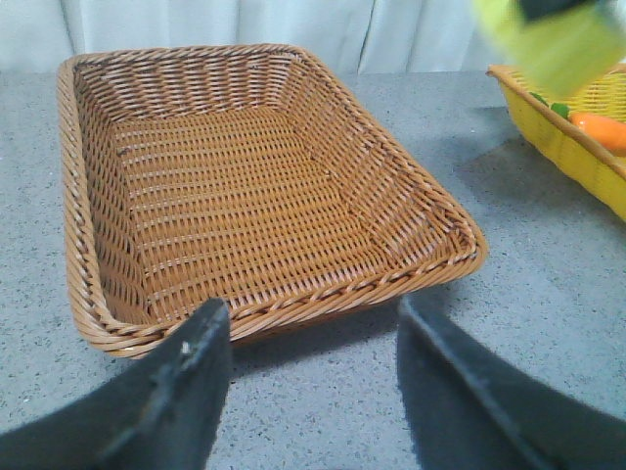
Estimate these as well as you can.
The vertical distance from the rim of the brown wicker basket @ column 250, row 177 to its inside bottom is 2.2 in.
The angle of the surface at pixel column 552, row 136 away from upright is 27°.
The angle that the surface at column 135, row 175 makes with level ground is 1°.
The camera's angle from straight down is 48°.
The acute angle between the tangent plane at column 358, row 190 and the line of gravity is 28°.
